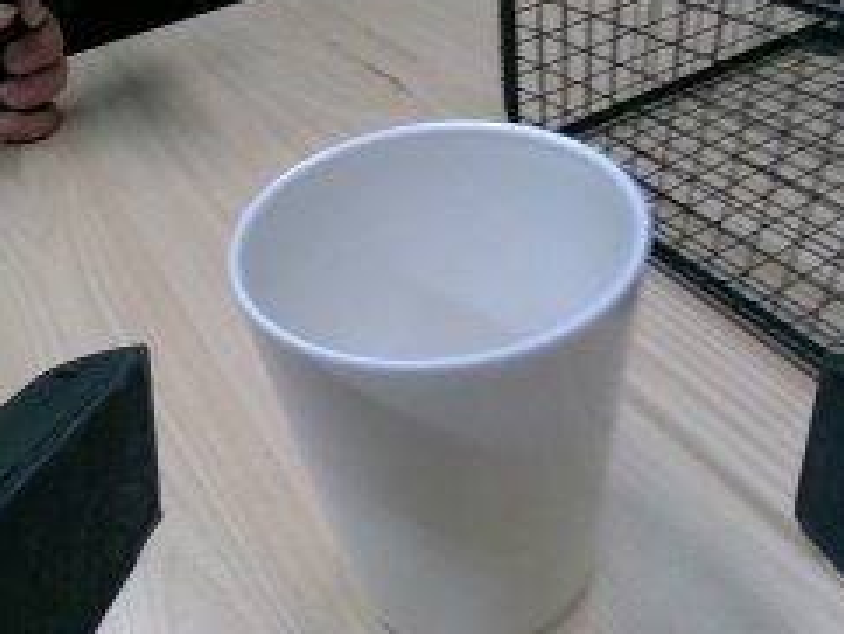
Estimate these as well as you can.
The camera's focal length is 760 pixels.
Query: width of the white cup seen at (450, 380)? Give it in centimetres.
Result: That'd be about 6.4 centimetres.
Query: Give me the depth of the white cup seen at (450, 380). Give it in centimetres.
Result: Somewhere near 11.1 centimetres.
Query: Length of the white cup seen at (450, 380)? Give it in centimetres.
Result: I'd guess 11.5 centimetres.
